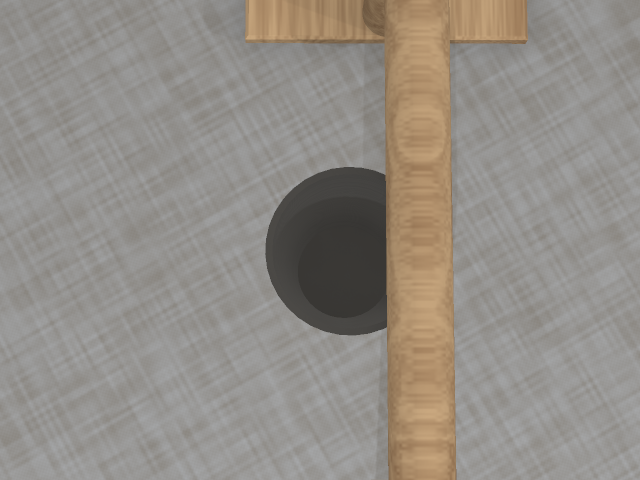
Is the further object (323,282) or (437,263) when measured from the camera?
(323,282)

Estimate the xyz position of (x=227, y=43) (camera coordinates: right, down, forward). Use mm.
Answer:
(-53, -112, 797)

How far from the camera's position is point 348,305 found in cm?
66.9

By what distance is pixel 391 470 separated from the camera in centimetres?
56.4

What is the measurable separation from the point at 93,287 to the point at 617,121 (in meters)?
0.31

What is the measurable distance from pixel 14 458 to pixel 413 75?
33.6 centimetres

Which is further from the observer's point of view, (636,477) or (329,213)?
(636,477)

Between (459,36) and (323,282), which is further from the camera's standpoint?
(459,36)

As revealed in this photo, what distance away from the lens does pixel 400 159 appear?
1.883ft

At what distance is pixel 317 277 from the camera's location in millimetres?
670

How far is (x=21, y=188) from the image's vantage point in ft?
2.57

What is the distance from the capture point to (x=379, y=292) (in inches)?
26.37

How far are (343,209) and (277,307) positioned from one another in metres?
0.15

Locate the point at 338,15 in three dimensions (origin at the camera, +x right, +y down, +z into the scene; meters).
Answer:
(0.010, -0.127, 0.788)

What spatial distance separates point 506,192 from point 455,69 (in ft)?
0.25

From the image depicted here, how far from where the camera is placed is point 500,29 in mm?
789

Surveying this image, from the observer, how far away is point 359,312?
0.67m
